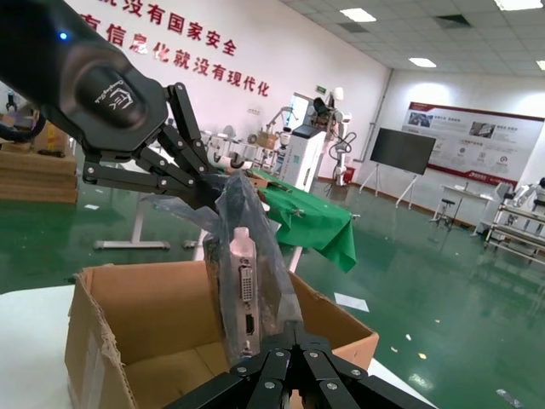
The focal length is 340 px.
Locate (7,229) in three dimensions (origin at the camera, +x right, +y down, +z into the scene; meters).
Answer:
(-1.811, 0.156, 2.237)

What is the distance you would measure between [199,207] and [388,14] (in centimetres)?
676.3

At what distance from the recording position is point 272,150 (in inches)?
256.76

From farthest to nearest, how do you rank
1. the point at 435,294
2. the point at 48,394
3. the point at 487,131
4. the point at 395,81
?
the point at 395,81 → the point at 487,131 → the point at 435,294 → the point at 48,394

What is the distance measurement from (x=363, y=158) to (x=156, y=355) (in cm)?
771.6

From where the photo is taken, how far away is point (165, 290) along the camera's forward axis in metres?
0.485

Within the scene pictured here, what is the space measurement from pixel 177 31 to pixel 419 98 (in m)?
5.071

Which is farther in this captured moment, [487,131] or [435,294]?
[487,131]

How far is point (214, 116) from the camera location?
6.898 metres

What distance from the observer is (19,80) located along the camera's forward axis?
0.737 feet

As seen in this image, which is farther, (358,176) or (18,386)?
(358,176)

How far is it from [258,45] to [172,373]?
288.58 inches

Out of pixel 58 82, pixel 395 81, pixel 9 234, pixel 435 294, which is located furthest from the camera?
pixel 395 81

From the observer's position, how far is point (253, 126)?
739.1 centimetres

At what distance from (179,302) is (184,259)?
2018mm

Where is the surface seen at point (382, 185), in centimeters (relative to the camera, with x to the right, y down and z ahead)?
(242.6, -47.6, 746.0)

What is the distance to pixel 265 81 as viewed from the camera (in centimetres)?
721.0

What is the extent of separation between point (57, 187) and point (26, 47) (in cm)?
314.8

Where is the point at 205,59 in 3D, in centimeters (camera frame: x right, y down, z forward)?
(-133.6, -286.8, 646.4)

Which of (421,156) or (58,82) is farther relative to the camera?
(421,156)

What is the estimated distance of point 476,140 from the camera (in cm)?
613.9

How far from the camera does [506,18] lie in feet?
15.696

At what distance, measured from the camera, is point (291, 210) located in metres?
1.729
